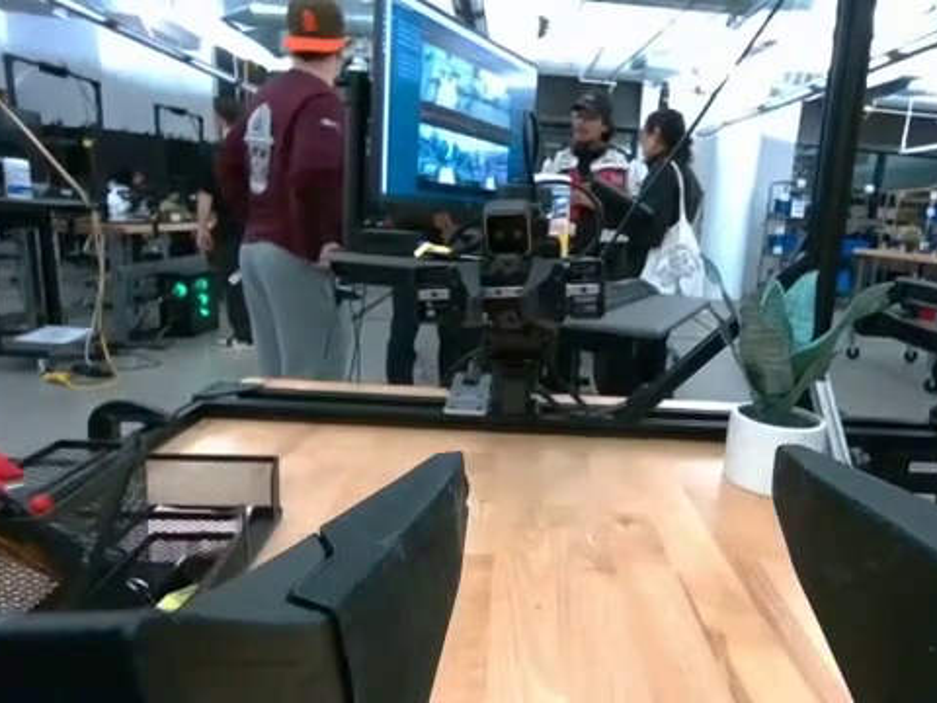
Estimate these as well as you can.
How far apart sideways are the gripper tips and the organizer at (110,555), and in what direction (centimeters)? Reply in plain English.
Probably 27.2cm to the left.
I'd like to know the vertical offset, gripper frame, from my fingers' line to the organizer at (110,555). (Unit: centimeters) Reply in plain English.
It's 17.7cm down.
The organizer at (110,555): how far in front of the fingers, along the direction the hand points (centimeters)? Reply in plain English.
Approximately 20.5cm.
